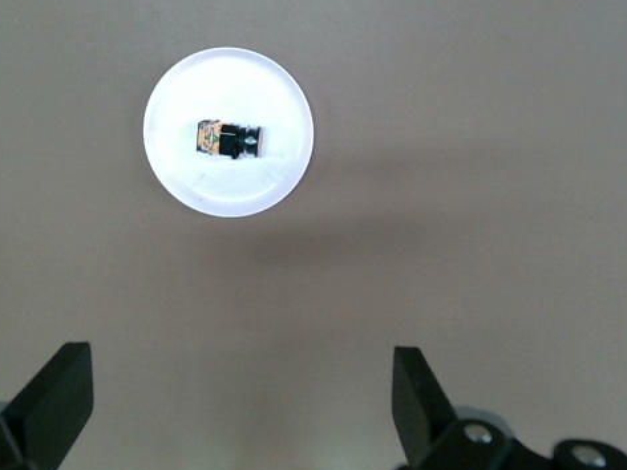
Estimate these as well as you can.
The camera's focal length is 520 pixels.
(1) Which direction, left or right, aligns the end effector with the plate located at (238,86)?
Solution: That's left.
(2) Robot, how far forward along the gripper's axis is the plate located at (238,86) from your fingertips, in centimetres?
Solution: 41.6 centimetres ahead.
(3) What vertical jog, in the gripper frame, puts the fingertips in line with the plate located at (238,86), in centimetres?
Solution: Move the gripper 10.6 centimetres up.
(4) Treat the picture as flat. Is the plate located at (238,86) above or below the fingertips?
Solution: In the picture, the plate located at (238,86) is above the fingertips.
